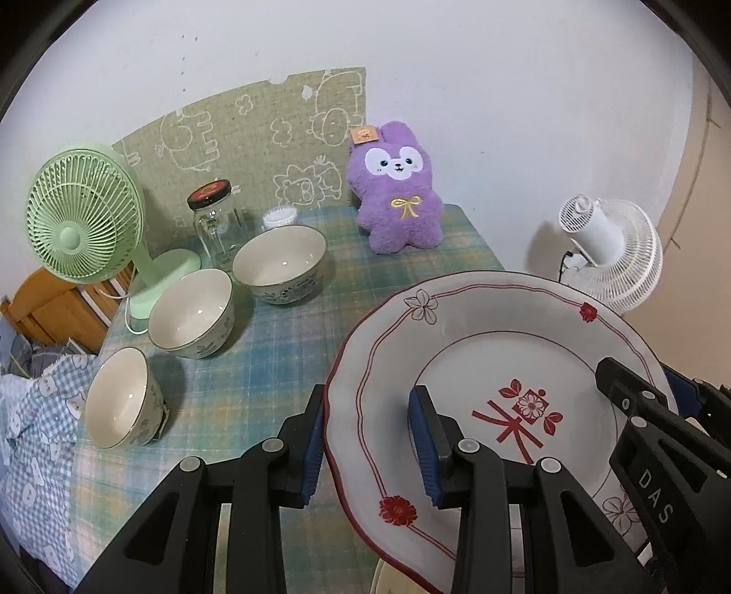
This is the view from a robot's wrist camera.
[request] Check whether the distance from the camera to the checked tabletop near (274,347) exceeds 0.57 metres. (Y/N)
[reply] N
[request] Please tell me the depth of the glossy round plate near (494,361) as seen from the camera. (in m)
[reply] I'd estimate 0.144 metres.
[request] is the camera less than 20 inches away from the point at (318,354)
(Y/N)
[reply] Y
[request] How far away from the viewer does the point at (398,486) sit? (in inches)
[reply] Roughly 3.6 inches from the viewpoint.
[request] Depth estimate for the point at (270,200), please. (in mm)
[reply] Depth: 483 millimetres.
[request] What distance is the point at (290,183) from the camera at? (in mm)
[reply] Its depth is about 464 millimetres.
